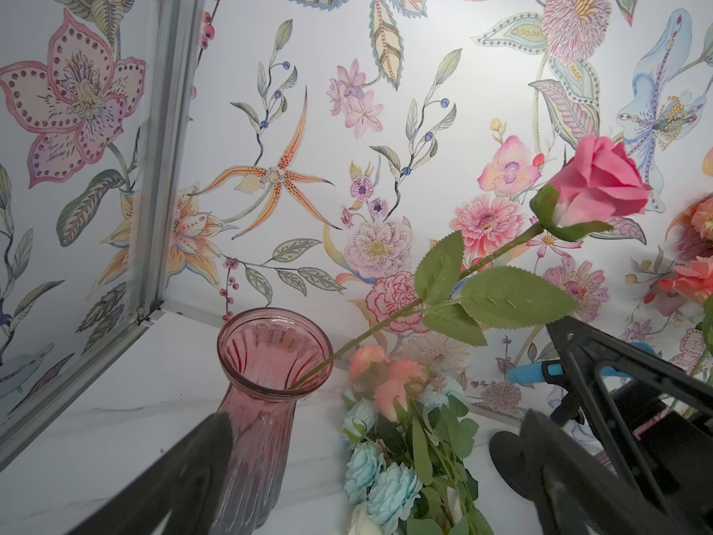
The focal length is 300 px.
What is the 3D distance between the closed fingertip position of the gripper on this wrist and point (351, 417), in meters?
0.359

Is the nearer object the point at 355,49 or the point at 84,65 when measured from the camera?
the point at 84,65

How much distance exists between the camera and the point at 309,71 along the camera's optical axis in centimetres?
42.1

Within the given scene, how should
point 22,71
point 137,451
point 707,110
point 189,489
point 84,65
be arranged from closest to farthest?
1. point 189,489
2. point 22,71
3. point 84,65
4. point 137,451
5. point 707,110

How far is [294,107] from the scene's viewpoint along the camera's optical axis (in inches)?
17.40

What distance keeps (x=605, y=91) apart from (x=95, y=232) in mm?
734

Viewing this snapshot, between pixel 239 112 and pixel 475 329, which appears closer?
pixel 475 329

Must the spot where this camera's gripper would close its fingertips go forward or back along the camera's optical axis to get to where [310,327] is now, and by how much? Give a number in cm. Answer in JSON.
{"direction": "forward", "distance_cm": 20.8}

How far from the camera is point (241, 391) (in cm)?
23.8

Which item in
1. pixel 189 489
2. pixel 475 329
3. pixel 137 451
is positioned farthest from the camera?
pixel 137 451

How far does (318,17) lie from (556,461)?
1.612 feet

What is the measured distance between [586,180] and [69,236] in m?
0.521

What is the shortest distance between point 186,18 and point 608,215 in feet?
1.653

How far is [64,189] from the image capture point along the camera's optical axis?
35.2 centimetres

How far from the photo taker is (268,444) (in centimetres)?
28.8

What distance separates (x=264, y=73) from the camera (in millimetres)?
427

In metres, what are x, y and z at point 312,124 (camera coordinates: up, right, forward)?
(0.200, -0.064, 0.450)

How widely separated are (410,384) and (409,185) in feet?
0.981

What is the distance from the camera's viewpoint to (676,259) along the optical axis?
1.627 ft

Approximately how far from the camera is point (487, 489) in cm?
47.7

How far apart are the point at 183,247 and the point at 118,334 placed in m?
0.157

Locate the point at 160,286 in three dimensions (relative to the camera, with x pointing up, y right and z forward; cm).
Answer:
(-3.1, -34.8, 56.4)

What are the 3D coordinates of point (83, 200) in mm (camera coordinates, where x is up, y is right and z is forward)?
(75, -323, 380)

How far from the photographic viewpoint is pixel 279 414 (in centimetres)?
27.1

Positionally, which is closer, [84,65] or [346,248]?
[84,65]

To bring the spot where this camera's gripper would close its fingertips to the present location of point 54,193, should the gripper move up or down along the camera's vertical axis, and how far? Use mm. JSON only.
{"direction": "up", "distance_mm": 122}

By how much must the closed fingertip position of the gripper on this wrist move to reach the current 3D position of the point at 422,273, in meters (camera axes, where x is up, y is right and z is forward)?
(0.045, 0.042, 0.123)
